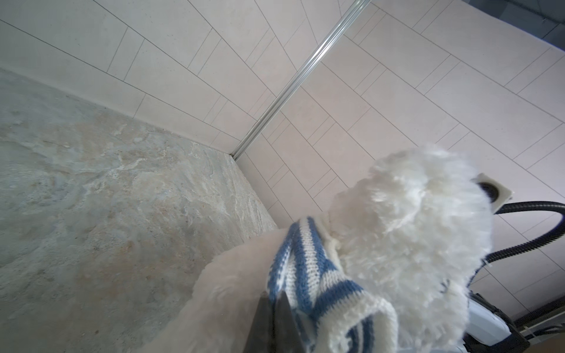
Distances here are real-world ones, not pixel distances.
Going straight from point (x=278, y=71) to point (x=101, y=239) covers 76.8 centimetres.
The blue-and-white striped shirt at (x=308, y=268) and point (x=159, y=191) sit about 46.6 centimetres from each other.
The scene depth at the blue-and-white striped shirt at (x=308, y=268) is 9.3 centimetres.
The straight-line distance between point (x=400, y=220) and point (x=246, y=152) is 92.9 centimetres.
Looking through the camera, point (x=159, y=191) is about 46.3 centimetres away.
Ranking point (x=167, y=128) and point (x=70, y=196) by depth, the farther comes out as point (x=167, y=128).
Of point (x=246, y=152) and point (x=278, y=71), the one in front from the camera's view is point (x=278, y=71).
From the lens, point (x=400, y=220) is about 10.5 centimetres away.
